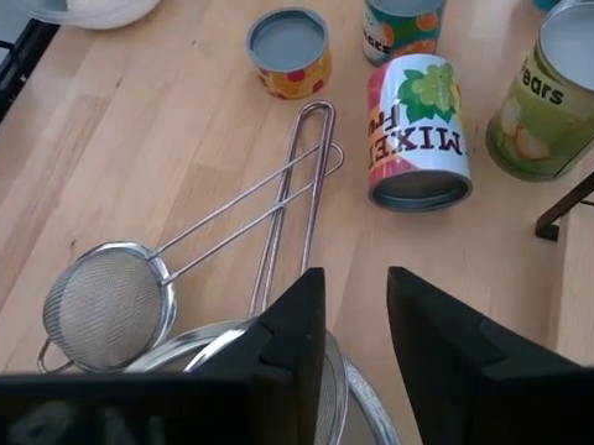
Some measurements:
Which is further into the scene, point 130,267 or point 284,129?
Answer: Point 284,129
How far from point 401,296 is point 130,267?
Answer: ~8.2 inches
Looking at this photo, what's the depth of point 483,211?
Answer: ~10.7 inches
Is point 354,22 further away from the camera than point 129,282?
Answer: Yes
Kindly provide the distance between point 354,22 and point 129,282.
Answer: ~10.9 inches
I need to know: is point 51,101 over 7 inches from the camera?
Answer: Yes
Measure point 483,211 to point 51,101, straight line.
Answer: ~14.6 inches
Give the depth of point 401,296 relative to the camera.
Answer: ~3.5 inches
